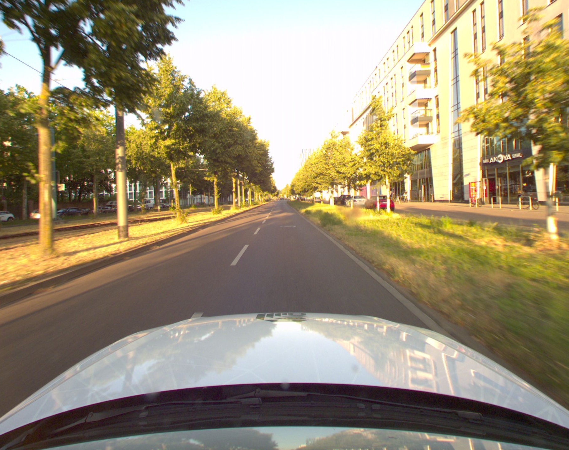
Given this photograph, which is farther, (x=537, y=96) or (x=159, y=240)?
(x=159, y=240)

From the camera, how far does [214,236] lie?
12.8 m

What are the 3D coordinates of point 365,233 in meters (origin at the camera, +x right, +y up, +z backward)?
(2.78, -0.28, -10.70)

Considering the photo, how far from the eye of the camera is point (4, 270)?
6.46 meters

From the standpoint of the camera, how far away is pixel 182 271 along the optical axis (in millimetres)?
6698

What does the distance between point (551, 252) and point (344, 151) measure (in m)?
21.3

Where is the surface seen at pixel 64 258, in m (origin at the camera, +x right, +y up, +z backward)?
(-5.32, -0.78, -7.37)

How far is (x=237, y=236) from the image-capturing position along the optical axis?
1273 centimetres

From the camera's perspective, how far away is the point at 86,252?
8214mm

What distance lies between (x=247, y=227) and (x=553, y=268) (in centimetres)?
1320

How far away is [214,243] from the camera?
1060cm

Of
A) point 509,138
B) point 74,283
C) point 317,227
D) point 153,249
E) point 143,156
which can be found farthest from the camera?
point 143,156

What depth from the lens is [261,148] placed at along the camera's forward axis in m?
34.8

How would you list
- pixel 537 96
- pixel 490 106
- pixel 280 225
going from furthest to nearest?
pixel 280 225 → pixel 490 106 → pixel 537 96

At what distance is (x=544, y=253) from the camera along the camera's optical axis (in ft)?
22.5

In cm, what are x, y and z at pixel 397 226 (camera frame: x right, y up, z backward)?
(442, -5, -1224)

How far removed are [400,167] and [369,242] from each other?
9.77m

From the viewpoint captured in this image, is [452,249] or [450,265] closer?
[450,265]

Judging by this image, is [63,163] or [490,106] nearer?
[490,106]

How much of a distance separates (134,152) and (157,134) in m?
21.2

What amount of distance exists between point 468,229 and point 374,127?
29.3 ft

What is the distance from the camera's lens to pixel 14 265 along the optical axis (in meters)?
7.03

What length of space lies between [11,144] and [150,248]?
1537 centimetres
